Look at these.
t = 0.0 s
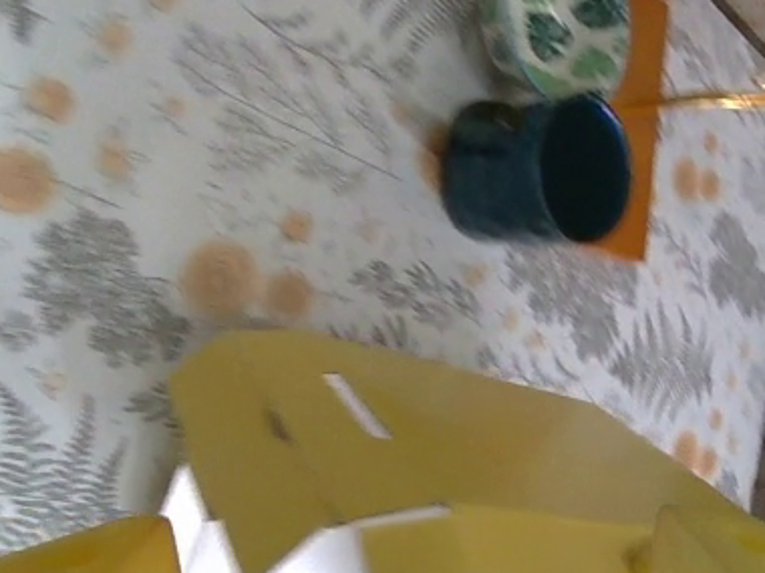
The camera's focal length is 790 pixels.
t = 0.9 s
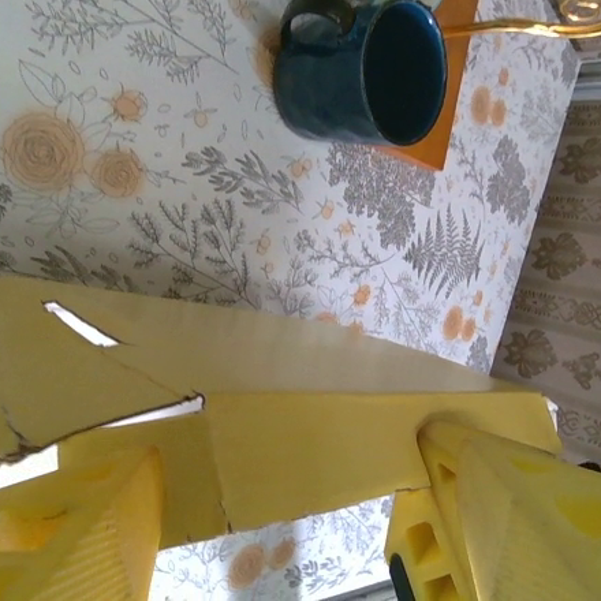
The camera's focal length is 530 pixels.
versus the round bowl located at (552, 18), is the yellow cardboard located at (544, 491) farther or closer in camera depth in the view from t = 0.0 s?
closer
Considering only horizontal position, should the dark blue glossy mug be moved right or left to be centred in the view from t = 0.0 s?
left
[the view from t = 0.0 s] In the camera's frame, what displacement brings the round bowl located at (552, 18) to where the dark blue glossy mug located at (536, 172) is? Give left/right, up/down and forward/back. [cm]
left: 3 / down: 12 / back: 12
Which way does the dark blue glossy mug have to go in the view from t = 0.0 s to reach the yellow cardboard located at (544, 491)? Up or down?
down
